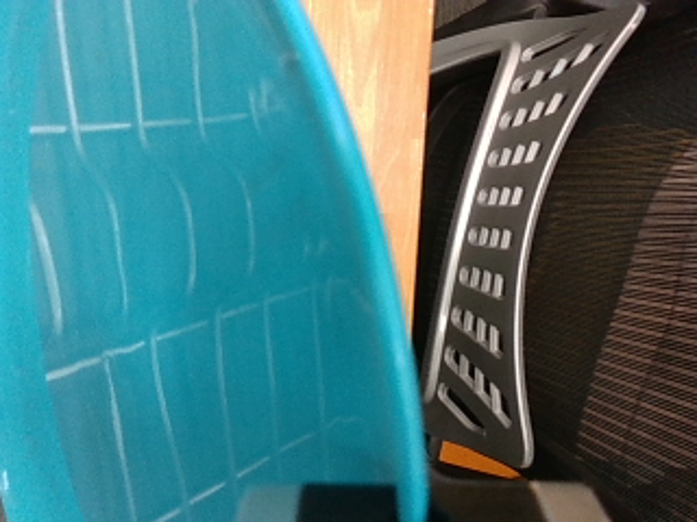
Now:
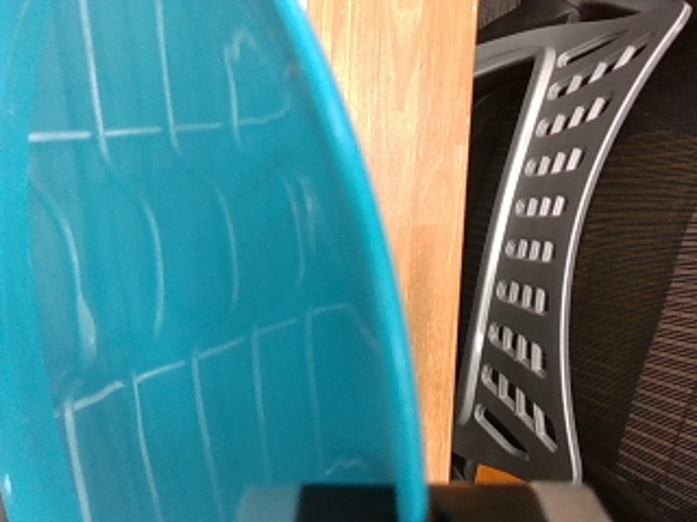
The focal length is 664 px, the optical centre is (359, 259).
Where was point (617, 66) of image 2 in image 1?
[576, 62]
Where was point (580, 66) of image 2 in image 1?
[542, 61]
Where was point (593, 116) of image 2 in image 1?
[551, 110]
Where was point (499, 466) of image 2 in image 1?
[461, 442]
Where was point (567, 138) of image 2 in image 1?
[527, 131]
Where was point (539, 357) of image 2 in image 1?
[496, 339]
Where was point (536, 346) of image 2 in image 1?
[494, 329]
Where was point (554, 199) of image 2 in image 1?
[513, 189]
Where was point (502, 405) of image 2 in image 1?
[462, 384]
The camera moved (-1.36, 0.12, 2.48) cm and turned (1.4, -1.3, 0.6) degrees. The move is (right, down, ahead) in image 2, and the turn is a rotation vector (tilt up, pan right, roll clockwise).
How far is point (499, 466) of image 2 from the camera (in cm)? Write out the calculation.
Same point in image 1: (461, 442)
Lens distortion: small
Corrected for the turn = (461, 442) rotated by (-1.4, 1.3, -0.6) degrees = (479, 459)
Disparity in x = 479 − 499 = -20 px
Pixels from centre = 479 − 359 = 120 px
Depth = (focal length × move right − pixels from centre × move ahead) / disparity = (664 × (-1.36) − 120 × 2.48) / (-20) = (-903.04 − 297.6) / (-20) = -1200.64 / (-20) = 60.0 cm
